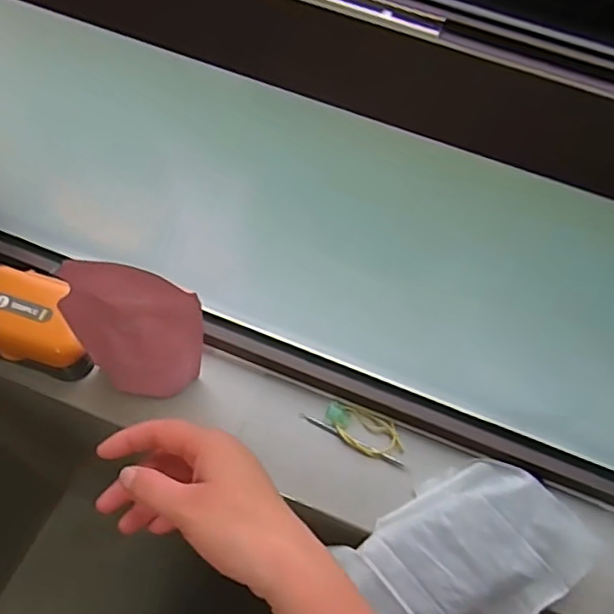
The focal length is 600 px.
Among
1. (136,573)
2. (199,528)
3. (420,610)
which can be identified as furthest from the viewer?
(136,573)

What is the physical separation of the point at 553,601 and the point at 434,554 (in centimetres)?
10.5

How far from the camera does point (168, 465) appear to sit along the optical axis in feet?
1.350

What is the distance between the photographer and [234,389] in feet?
1.887

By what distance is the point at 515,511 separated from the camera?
1.703 feet

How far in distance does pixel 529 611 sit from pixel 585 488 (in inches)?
5.63

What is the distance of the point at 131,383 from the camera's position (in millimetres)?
547

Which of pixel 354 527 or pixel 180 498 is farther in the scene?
pixel 354 527

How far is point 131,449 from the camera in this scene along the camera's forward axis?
39.5 cm

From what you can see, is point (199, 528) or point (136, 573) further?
point (136, 573)

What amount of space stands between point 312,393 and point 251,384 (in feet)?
0.198

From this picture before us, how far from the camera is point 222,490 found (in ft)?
1.131

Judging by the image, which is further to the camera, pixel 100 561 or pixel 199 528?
pixel 100 561

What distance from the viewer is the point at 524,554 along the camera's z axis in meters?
0.512

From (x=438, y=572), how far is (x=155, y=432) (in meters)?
0.275

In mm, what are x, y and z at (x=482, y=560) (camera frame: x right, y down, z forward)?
(149, 216, 507)

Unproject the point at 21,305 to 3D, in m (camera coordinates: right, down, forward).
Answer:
(-0.263, -0.001, 0.549)

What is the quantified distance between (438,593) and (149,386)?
12.07 inches

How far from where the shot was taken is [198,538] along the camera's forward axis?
1.108ft

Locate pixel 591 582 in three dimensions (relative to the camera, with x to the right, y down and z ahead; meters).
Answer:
(0.245, 0.237, 0.512)

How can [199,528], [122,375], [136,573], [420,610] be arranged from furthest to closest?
[136,573], [122,375], [420,610], [199,528]

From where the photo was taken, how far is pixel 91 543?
137.0 centimetres

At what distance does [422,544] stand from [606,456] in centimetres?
21.0
